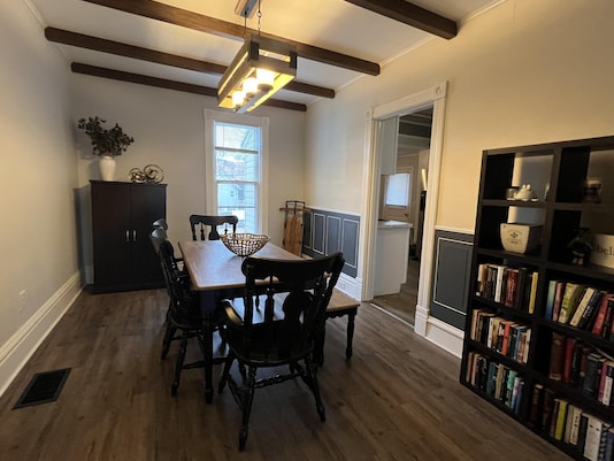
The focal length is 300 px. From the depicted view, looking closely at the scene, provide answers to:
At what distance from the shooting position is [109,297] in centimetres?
347

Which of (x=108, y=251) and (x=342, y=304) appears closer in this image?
(x=342, y=304)

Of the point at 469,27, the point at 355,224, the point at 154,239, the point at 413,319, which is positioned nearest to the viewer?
the point at 154,239

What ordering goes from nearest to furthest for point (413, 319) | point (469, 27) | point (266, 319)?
point (266, 319) → point (469, 27) → point (413, 319)

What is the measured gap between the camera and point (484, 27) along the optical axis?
2.25 meters

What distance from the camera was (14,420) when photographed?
1.64 m

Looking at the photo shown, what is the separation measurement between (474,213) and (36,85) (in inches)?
148

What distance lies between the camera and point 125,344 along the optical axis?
8.09 ft

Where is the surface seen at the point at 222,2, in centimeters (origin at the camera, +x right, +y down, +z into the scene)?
(-63, -170, 218)

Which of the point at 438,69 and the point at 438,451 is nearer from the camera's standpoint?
the point at 438,451

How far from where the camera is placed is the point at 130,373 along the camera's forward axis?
210cm

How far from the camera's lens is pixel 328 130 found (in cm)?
434

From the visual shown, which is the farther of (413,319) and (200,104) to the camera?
(200,104)

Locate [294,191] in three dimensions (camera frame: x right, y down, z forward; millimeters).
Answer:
(-215, -668, 5052)

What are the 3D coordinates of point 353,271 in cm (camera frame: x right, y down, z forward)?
(58, 52, 389)

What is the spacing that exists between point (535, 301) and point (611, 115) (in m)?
1.10

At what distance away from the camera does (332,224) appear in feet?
14.0

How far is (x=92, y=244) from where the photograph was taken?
359cm

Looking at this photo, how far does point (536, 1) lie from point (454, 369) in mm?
2597

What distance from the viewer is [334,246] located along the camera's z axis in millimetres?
4269

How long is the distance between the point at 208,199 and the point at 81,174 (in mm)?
1590

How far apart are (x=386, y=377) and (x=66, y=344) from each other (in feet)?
8.36

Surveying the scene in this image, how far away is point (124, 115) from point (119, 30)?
1.40 meters
